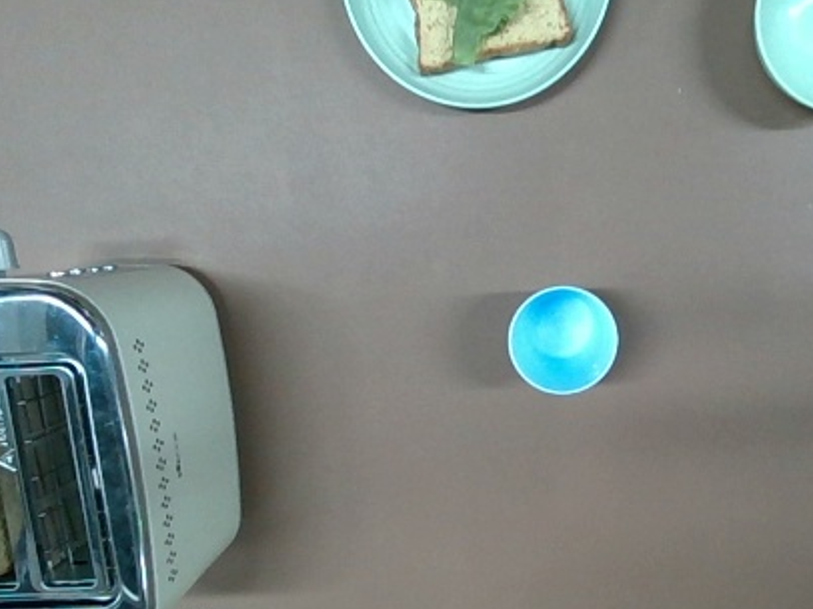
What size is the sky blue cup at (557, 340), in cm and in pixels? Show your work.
True size ≈ 8.3 cm
Opposite edges: (509, 340), (617, 340)
Apparent size = 617 − 509 = 108 px
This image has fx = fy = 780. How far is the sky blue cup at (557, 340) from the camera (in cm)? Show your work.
Distance from the camera = focal length × true size / apparent size = 780 × 8.3 / 108 = 59.9 cm
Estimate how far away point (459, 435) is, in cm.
65.1
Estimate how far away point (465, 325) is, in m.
0.633
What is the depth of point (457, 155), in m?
0.607
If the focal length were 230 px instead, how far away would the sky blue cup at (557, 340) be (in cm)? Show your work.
Distance from the camera = focal length × true size / apparent size = 230 × 8.3 / 108 = 17.7 cm
